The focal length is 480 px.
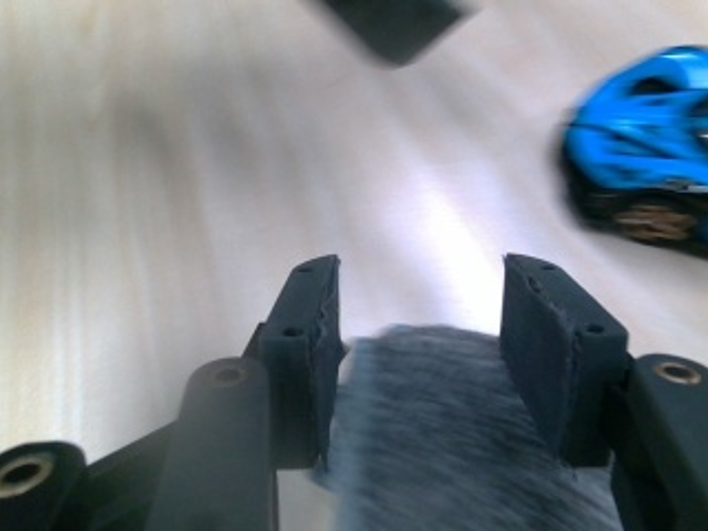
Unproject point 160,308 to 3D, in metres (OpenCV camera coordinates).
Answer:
(-0.064, 0.014, 0.163)

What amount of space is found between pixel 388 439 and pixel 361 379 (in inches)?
0.74

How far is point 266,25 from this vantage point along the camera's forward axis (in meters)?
0.234

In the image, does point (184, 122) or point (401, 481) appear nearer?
point (401, 481)

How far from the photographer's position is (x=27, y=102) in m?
0.230

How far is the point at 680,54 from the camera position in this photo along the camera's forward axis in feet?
0.496

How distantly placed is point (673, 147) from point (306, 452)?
0.133 m

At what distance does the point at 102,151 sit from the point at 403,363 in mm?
160

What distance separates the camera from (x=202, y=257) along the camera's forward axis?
171 millimetres

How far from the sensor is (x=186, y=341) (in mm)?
156

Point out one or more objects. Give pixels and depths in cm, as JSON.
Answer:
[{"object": "grey cloth", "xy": [443, 432], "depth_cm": 10.9}]

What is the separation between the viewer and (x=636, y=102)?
0.147m

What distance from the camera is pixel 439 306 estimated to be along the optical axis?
148 millimetres

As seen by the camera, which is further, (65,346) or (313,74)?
(313,74)

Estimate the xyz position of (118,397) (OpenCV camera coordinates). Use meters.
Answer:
(-0.071, 0.040, 0.150)

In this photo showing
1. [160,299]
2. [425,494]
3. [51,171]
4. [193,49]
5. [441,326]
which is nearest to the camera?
[425,494]

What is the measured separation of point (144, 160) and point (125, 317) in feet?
0.232

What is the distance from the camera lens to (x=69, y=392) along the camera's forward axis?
6.02 inches
